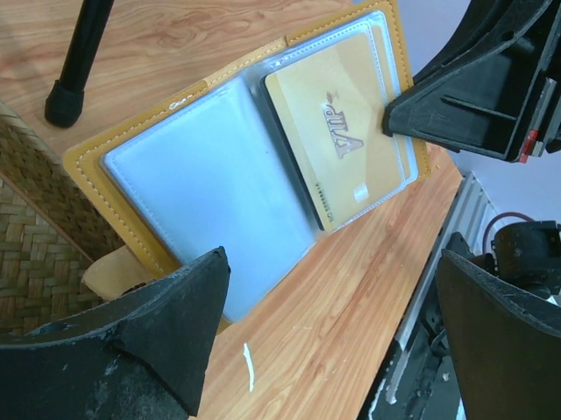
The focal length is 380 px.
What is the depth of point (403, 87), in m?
0.196
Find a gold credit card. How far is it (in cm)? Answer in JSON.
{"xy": [325, 87], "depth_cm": 17.0}
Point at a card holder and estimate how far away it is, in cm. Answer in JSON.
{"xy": [188, 175], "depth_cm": 14.5}
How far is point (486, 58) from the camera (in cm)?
19.8
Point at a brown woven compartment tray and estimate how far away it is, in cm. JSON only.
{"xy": [33, 231], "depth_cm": 21.1}
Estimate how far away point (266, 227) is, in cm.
17.5
